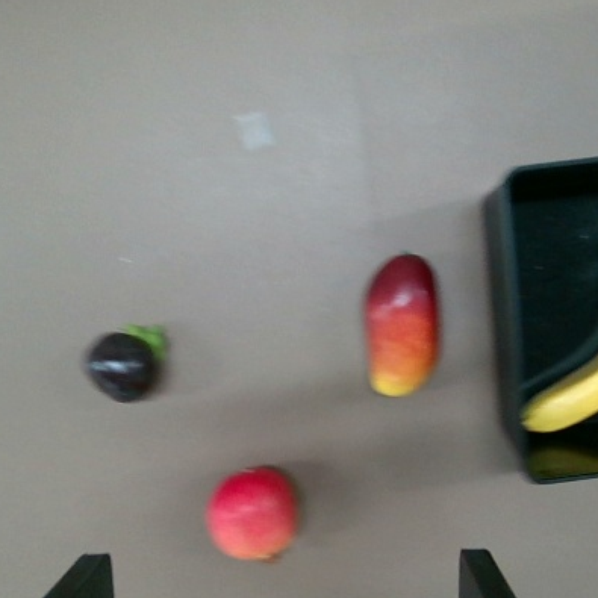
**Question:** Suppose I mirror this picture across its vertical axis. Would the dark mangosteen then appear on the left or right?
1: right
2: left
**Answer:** 1

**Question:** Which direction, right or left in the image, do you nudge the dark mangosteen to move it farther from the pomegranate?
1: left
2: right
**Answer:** 1

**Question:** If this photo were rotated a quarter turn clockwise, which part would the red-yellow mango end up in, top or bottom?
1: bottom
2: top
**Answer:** 1

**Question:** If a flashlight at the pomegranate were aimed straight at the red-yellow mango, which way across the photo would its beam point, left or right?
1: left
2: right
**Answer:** 2

